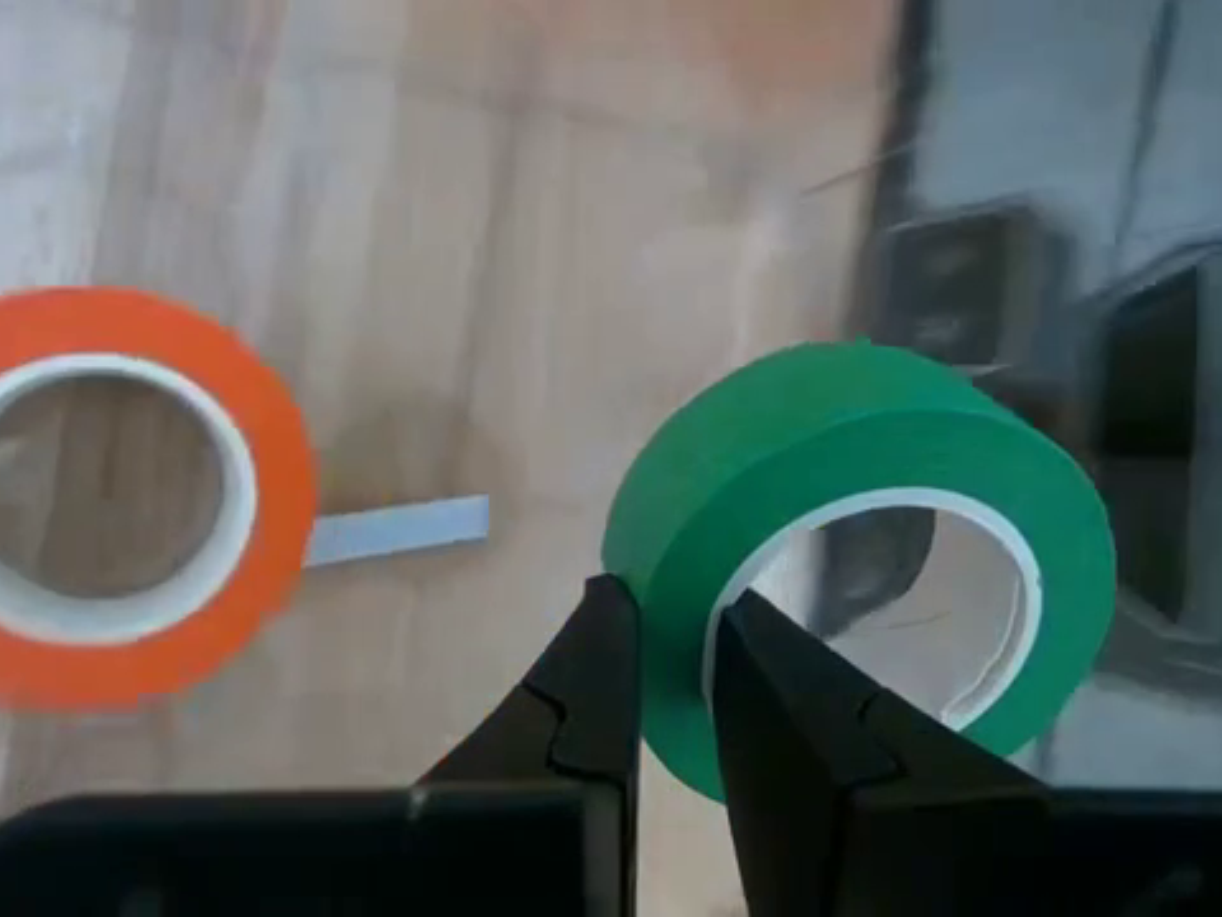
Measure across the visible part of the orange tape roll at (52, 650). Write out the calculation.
Actual size ≈ 6.2 cm
Opposite edges: (72, 289), (72, 706)
Apparent size = 706 - 289 = 417 px
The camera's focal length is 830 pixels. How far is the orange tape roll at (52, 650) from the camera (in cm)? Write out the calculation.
Distance from the camera = focal length * actual size / apparent size = 830 * 6.2 / 417 = 12.3 cm
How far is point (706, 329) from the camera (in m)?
0.212
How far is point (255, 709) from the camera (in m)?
0.161
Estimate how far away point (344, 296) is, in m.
0.165
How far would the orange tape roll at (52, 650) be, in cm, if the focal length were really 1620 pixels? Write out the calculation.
Distance from the camera = focal length * actual size / apparent size = 1620 * 6.2 / 417 = 24.1 cm
